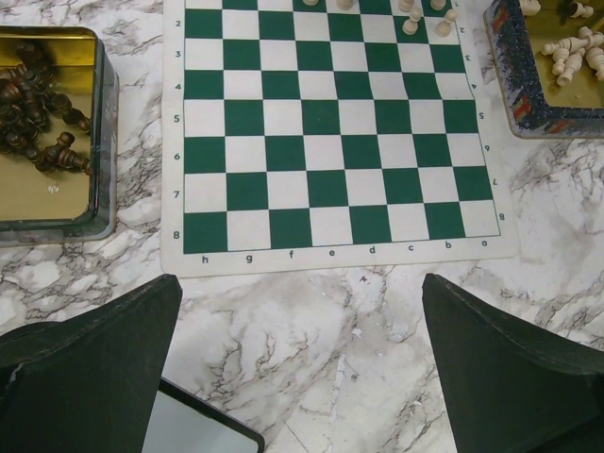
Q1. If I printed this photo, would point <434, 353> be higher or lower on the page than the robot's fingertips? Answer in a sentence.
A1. Point <434, 353> is lower in the photo.

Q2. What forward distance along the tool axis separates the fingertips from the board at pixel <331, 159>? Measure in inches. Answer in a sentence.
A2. To be level with the board at pixel <331, 159>, the gripper must still advance 8.8 in.

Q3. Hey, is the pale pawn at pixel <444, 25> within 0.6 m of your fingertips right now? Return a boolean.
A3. true

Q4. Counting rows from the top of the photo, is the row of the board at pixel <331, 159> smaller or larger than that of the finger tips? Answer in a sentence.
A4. The row number is smaller for the board at pixel <331, 159>.

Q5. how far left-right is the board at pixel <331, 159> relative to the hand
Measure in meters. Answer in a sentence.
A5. Centering the tool tip on the board at pixel <331, 159> calls for a sideways translation of 0.020 m to the right.

